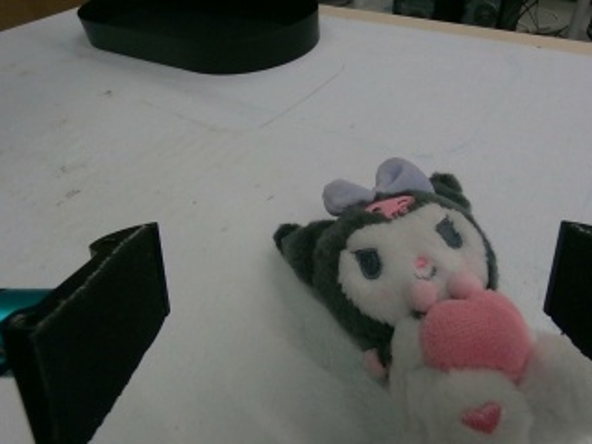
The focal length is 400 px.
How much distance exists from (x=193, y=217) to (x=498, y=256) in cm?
15.9

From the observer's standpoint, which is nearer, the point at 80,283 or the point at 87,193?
the point at 80,283

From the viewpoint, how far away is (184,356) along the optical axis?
0.545ft

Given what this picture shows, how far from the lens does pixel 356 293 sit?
12.9cm

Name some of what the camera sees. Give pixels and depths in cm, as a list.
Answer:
- pink heart [478,337]: 9.9 cm

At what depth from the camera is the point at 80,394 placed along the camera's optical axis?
2.47 inches

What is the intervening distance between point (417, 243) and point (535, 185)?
0.131 m

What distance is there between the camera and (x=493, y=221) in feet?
0.658

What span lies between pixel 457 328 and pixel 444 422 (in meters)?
0.023

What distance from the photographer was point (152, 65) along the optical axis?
39.8 cm

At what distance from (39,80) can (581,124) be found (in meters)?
0.465

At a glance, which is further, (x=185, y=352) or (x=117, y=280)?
(x=185, y=352)

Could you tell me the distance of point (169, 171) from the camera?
10.34 inches

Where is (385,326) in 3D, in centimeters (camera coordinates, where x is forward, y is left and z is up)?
(12.5, -2.8, -3.3)

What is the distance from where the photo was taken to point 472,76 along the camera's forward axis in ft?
1.031

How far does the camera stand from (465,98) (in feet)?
0.952

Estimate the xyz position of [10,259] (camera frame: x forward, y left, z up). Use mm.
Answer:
(219, 152, -20)

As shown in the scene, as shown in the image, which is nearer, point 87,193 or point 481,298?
point 481,298
